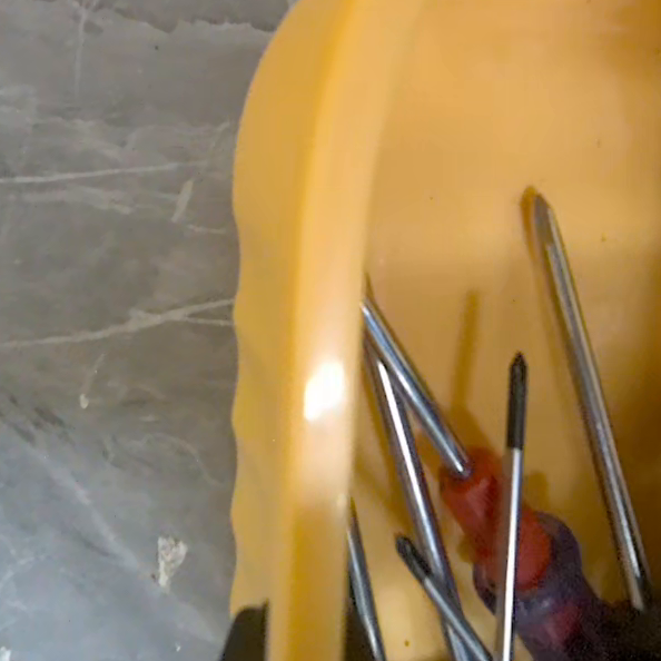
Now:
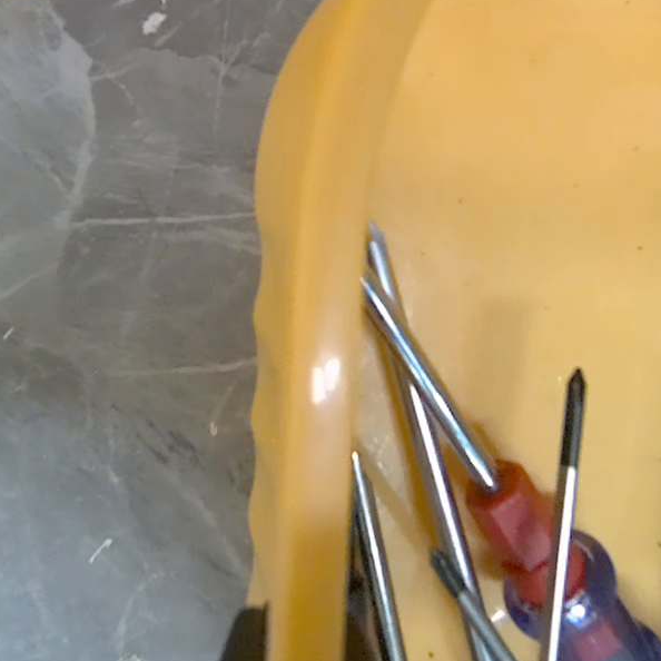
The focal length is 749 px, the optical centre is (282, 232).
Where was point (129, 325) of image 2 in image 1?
out of view
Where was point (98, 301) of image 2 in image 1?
out of view
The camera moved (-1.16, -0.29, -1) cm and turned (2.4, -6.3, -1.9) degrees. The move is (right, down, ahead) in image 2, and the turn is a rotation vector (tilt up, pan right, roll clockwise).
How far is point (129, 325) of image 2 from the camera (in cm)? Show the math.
Match in image 1: out of view, so can't triangulate
Depth ≈ 19.4 cm
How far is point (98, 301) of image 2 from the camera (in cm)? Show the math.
Match in image 1: out of view, so can't triangulate
Depth ≈ 19.5 cm
